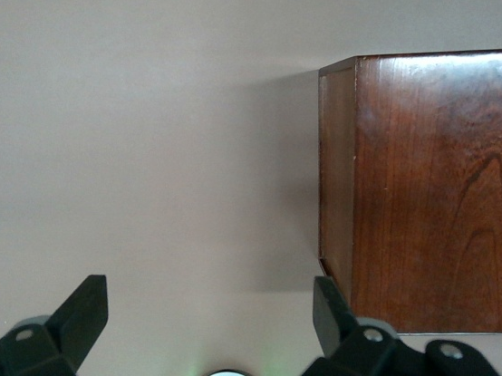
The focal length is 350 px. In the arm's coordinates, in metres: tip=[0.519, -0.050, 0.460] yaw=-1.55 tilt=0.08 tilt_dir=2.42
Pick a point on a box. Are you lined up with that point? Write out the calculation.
Box: at (433, 195)
Spot straight below the gripper: (240, 158)
Error right in the picture ≈ 0.231 m
Error up in the picture ≈ -0.017 m
Picture right, in the arm's axes = (cos(yaw), sin(yaw)) = (cos(-1.55), sin(-1.55)) = (0.021, -1.000)
Picture up, in the arm's axes = (-sin(yaw), cos(yaw)) = (1.000, 0.021)
Move = error right × picture right + error up × picture up = 0.231 × (0.021, -1.000) + (-0.017) × (1.000, 0.021) = (-0.012, -0.231) m
Goal = tip + move = (0.519, -0.050) + (-0.012, -0.231) = (0.507, -0.281) m
Length of the move = √((-0.012)² + (-0.231)²) = 0.231 m
Lined up (within 0.02 m)? 0.231 ≥ 0.02, so no
